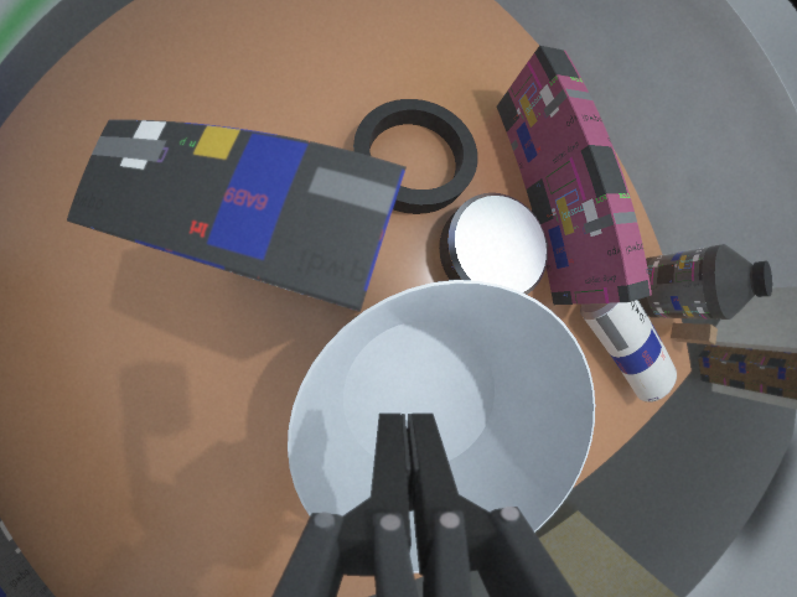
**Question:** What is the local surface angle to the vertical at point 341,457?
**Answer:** 18°

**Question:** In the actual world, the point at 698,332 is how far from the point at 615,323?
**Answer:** 159mm

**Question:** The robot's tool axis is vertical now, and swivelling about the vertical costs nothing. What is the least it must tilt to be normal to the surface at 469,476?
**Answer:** 70°

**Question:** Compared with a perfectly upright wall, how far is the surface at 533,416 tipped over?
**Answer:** 12°

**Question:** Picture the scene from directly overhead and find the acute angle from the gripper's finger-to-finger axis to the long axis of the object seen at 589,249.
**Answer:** 77°

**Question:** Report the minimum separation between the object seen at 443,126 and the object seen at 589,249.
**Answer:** 50mm

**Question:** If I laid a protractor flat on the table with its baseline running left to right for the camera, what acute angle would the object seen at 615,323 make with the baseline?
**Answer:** 43°

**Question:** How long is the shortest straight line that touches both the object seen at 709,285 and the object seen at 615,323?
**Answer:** 28mm

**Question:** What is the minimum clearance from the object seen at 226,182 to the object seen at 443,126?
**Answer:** 46mm

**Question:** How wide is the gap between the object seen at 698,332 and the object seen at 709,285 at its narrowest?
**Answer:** 26mm

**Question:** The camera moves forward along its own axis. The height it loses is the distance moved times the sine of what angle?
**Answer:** 83°

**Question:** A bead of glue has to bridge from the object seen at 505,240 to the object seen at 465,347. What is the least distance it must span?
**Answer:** 15mm

